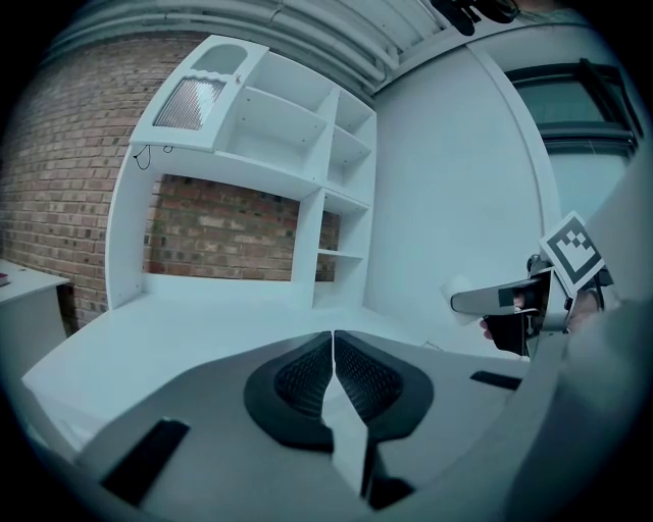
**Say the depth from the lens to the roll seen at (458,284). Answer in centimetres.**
16.9 cm.

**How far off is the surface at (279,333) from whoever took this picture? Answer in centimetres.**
39.1 cm.

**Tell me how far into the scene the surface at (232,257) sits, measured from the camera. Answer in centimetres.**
66.1 cm.

